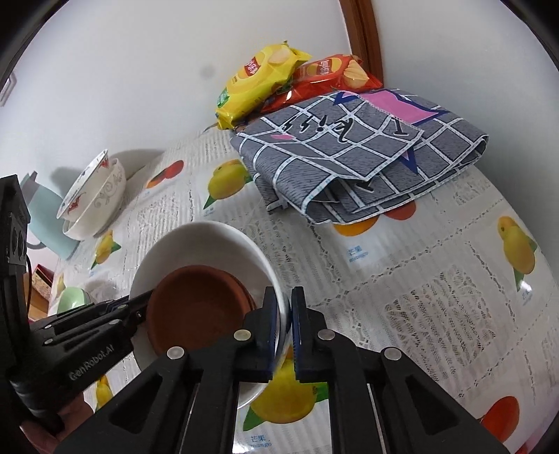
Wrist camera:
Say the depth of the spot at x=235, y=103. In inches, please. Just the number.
11.2
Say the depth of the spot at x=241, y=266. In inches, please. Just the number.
5.3
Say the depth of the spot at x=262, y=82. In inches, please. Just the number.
10.1
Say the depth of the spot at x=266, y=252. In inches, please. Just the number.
7.5
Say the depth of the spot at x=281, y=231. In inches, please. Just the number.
7.7
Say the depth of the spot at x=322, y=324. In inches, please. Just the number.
3.4
